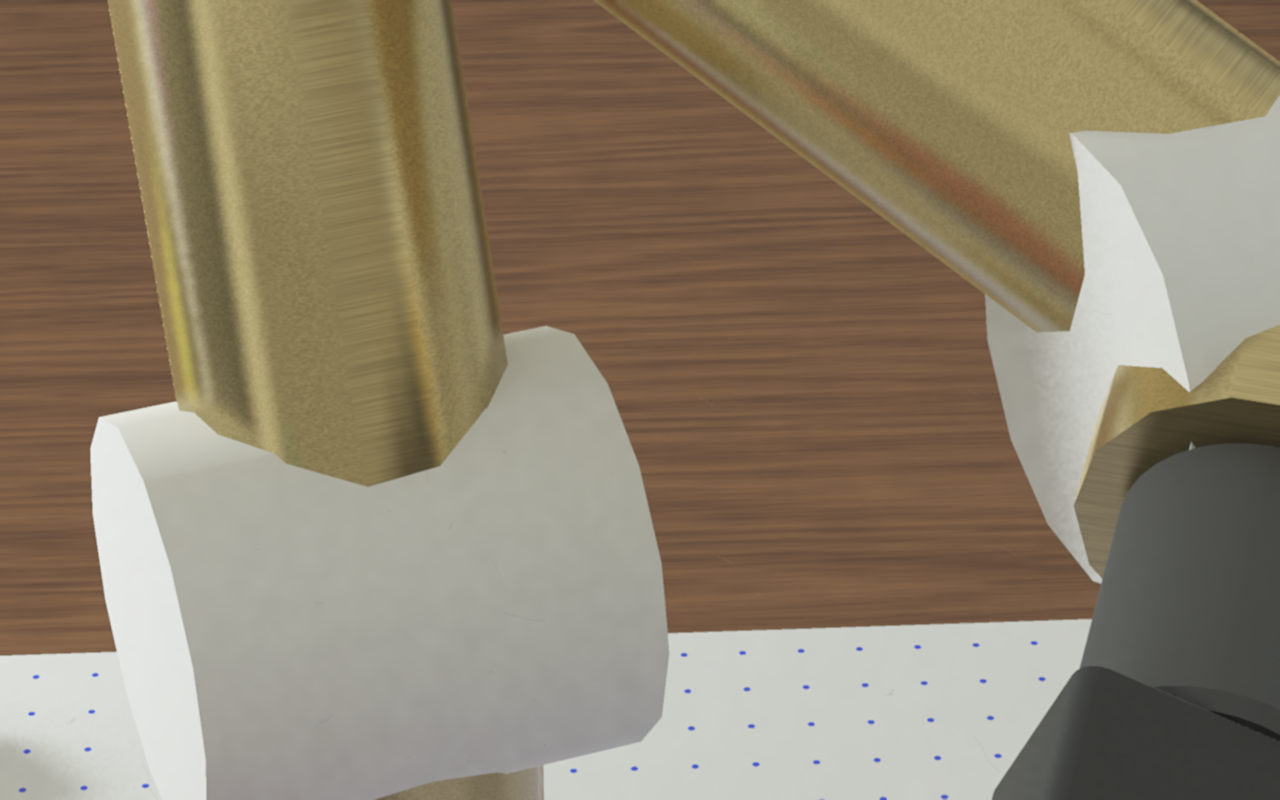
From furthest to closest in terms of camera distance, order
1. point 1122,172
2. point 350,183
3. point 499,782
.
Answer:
point 499,782, point 350,183, point 1122,172

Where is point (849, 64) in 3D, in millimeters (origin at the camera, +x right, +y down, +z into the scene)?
(45, -72, 862)

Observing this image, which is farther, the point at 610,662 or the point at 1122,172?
the point at 610,662

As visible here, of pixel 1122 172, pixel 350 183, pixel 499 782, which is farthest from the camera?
pixel 499 782

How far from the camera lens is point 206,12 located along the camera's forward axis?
0.897 m

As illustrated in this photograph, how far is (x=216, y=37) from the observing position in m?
0.898

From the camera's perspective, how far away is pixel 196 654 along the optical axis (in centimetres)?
89.8

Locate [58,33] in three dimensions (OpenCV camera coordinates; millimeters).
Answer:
(-447, -282, 3068)

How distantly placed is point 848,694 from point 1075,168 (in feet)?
1.223

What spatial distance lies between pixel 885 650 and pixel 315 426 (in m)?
0.342

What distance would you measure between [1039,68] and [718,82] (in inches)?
3.04

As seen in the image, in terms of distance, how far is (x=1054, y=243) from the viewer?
85.9 centimetres

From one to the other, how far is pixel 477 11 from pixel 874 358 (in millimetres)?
566

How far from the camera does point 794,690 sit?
3.933ft

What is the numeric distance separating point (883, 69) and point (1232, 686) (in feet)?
0.546

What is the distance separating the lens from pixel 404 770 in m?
0.934

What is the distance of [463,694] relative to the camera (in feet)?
3.029

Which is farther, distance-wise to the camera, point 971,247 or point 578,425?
point 578,425

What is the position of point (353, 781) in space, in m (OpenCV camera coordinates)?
(-0.067, 0.089, 0.931)

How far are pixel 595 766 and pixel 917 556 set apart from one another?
4.416 ft

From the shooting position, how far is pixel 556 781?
116.4cm

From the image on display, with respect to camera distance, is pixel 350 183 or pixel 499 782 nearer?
pixel 350 183

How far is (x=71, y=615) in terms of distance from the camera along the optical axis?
8.051 ft
